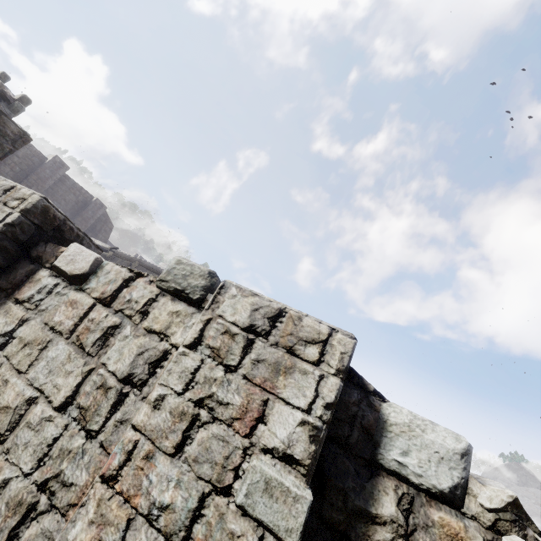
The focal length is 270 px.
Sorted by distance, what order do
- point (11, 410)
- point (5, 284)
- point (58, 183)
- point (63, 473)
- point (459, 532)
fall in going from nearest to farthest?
point (459, 532)
point (63, 473)
point (11, 410)
point (5, 284)
point (58, 183)

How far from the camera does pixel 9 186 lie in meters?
3.81

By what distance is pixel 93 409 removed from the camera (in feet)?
8.03

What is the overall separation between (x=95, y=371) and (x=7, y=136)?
18.8ft

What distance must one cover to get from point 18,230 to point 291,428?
4075mm

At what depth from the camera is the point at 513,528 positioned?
175 cm

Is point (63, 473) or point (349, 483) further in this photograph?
point (63, 473)

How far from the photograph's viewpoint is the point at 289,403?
1924 mm

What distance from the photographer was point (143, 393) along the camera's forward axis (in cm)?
247

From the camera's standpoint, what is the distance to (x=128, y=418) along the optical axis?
2.37m

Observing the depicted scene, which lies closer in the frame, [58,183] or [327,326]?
[327,326]

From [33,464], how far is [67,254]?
7.37ft

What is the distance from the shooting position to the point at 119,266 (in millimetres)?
3299

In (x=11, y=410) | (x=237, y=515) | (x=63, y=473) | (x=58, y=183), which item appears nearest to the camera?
(x=237, y=515)

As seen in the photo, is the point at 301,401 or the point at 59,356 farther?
the point at 59,356

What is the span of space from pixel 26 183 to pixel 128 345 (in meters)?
25.8

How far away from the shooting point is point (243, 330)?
2.25 meters

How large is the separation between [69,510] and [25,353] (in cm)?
160

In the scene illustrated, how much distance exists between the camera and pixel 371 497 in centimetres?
191

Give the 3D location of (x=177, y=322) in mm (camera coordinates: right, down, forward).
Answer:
(-968, 539, 2805)

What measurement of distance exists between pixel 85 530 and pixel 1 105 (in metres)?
8.41

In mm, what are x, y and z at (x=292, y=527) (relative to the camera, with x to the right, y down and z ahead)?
(129, 1486, 1562)

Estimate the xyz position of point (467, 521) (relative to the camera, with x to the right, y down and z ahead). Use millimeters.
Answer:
(1301, 1665, 1791)
